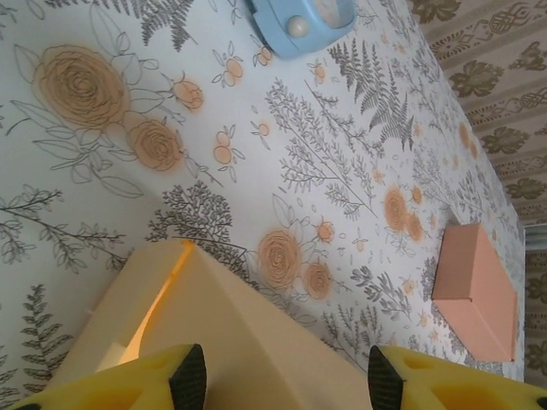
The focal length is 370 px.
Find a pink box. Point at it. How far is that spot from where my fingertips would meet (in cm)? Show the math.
Where the fingertips would meet: at (286, 361), depth ≈ 9.4 cm
Pink box: at (474, 295), depth ≈ 38.3 cm
Forward = object depth - fingertip depth = 38.3 - 9.4 = 28.9 cm
Right of the fingertips ≈ 20.3 cm
Down from the fingertips ≈ 3.7 cm
Distance = sqrt(forward^2 + right^2 + down^2) = sqrt(28.9^2 + 20.3^2 + 3.7^2) = 35.5 cm
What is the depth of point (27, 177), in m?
0.151
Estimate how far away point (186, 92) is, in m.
0.211
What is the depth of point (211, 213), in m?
0.213
